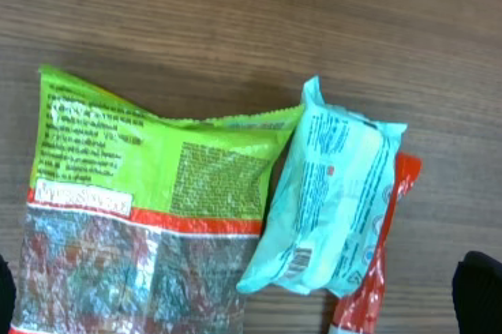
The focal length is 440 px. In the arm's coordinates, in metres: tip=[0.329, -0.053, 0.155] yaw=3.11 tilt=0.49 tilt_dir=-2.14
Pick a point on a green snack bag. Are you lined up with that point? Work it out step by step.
Green snack bag: pixel (148, 187)
Spot straight below the gripper: (162, 176)
Error right in the image ≈ -0.007 m
Error up in the image ≈ -0.005 m
Image right, in the arm's axes = (cos(yaw), sin(yaw)) = (cos(3.11), sin(3.11)) = (-1.000, 0.032)
Image up, in the arm's axes = (-sin(yaw), cos(yaw)) = (-0.032, -1.000)
Move = error right * image right + error up * image up = -0.007 * (-1.000, 0.032) + (-0.005) * (-0.032, -1.000) = (0.007, 0.005) m
Goal = tip + move = (0.329, -0.053) + (0.007, 0.005) = (0.336, -0.048) m
Length of the move = sqrt(0.007^2 + 0.005^2) = 0.009 m
Lined up (within 0.02 m)? 0.009 < 0.02, so yes
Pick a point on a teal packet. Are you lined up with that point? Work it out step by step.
Teal packet: pixel (318, 243)
Spot straight below the gripper: (162, 176)
Error right in the image ≈ 0.086 m
Error up in the image ≈ -0.039 m
Image right, in the arm's axes = (cos(yaw), sin(yaw)) = (cos(3.11), sin(3.11)) = (-1.000, 0.032)
Image up, in the arm's axes = (-sin(yaw), cos(yaw)) = (-0.032, -1.000)
Move = error right * image right + error up * image up = 0.086 * (-1.000, 0.032) + (-0.039) * (-0.032, -1.000) = (-0.085, 0.042) m
Goal = tip + move = (0.329, -0.053) + (-0.085, 0.042) = (0.244, -0.011) m
Length of the move = sqrt((-0.085)^2 + 0.042^2) = 0.095 m
Lined up (within 0.02 m)? 0.095 >= 0.02, so no
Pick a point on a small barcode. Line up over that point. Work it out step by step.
Small barcode: pixel (299, 262)
Spot straight below the gripper: (162, 176)
Error right in the image ≈ 0.075 m
Error up in the image ≈ -0.050 m
Image right, in the arm's axes = (cos(yaw), sin(yaw)) = (cos(3.11), sin(3.11)) = (-1.000, 0.032)
Image up, in the arm's axes = (-sin(yaw), cos(yaw)) = (-0.032, -1.000)
Move = error right * image right + error up * image up = 0.075 * (-1.000, 0.032) + (-0.050) * (-0.032, -1.000) = (-0.073, 0.052) m
Goal = tip + move = (0.329, -0.053) + (-0.073, 0.052) = (0.256, -0.001) m
Length of the move = sqrt((-0.073)^2 + 0.052^2) = 0.090 m
Lined up before the move (within 0.02 m)? 0.090 >= 0.02, so no
